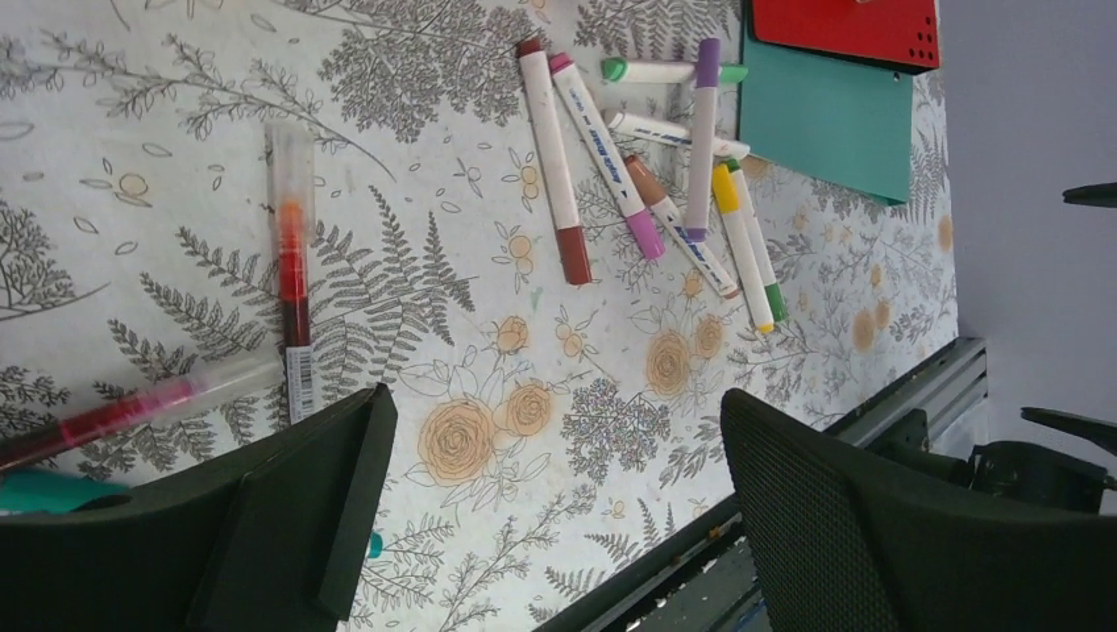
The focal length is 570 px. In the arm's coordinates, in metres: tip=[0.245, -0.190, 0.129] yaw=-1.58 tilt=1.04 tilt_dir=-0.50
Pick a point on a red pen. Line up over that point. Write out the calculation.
Red pen: pixel (293, 144)
Spot straight below the gripper: (384, 364)
Error right in the picture ~ -0.038 m
Error up in the picture ~ 0.087 m
Picture right, in the arm's axes = (cos(yaw), sin(yaw)) = (cos(-1.58), sin(-1.58)) = (-0.009, -1.000)
Picture up, in the arm's axes = (-sin(yaw), cos(yaw)) = (1.000, -0.009)
Move = error right * picture right + error up * picture up = -0.038 * (-0.009, -1.000) + 0.087 * (1.000, -0.009) = (0.087, 0.037) m
Target = tip + move = (0.245, -0.190) + (0.087, 0.037) = (0.332, -0.153) m
Length of the move = sqrt(0.087**2 + 0.037**2) = 0.095 m
Lined up already (within 0.02 m)? 0.095 >= 0.02, so no
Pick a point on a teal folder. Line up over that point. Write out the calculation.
Teal folder: pixel (823, 104)
Spot straight below the gripper: (384, 364)
Error right in the picture ~ 0.347 m
Error up in the picture ~ 0.188 m
Picture right, in the arm's axes = (cos(yaw), sin(yaw)) = (cos(-1.58), sin(-1.58)) = (-0.009, -1.000)
Picture up, in the arm's axes = (-sin(yaw), cos(yaw)) = (1.000, -0.009)
Move = error right * picture right + error up * picture up = 0.347 * (-0.009, -1.000) + 0.188 * (1.000, -0.009) = (0.185, -0.349) m
Target = tip + move = (0.245, -0.190) + (0.185, -0.349) = (0.430, -0.539) m
Length of the move = sqrt(0.185**2 + (-0.349)**2) = 0.395 m
Lined up already (within 0.02 m)? 0.395 >= 0.02, so no
